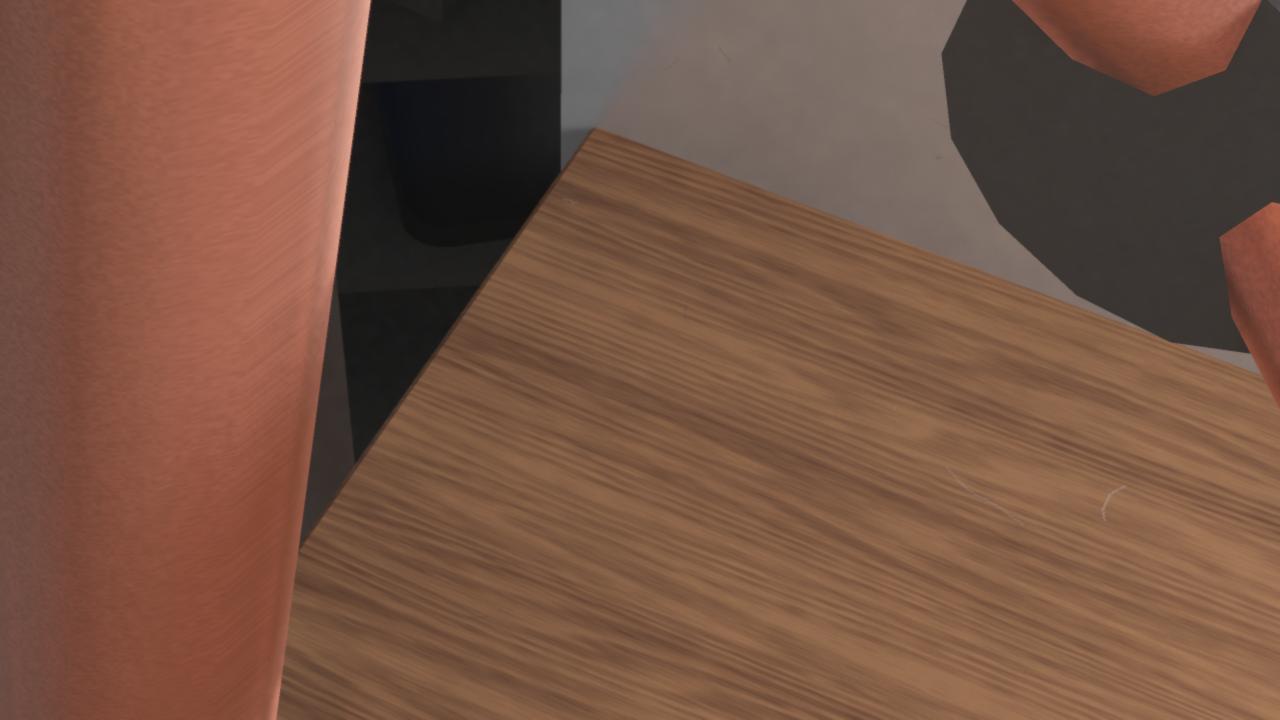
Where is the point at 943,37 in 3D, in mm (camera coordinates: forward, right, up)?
(713, 81, 86)

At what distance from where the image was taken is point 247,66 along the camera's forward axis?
0.281m

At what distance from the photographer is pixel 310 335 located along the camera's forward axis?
0.345m

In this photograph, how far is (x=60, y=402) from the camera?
333 mm

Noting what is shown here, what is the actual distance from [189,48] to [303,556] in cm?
43.9

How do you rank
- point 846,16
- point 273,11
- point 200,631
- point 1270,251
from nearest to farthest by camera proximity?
point 273,11 → point 1270,251 → point 200,631 → point 846,16

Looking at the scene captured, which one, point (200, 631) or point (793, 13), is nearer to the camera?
point (200, 631)

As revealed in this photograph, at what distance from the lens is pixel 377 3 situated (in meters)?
1.552

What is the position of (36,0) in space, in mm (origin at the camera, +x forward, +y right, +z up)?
(270, -61, 36)

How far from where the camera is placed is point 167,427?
33.7 cm

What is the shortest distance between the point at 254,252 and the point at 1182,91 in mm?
115

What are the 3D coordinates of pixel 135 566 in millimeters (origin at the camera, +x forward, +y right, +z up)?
(366, -69, -28)

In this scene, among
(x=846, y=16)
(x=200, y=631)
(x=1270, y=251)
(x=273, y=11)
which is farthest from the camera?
(x=846, y=16)

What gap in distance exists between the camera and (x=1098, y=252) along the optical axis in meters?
0.357

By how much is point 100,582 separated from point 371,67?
3.840 feet

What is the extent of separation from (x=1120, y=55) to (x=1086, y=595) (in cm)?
39.7

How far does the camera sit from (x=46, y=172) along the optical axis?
294mm

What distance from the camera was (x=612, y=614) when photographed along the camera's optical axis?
69.5 cm

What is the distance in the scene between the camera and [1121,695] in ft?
2.241

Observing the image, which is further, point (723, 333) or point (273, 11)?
point (723, 333)

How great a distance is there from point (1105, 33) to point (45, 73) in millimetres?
124

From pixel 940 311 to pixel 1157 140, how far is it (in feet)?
1.398

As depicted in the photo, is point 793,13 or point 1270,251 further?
point 793,13
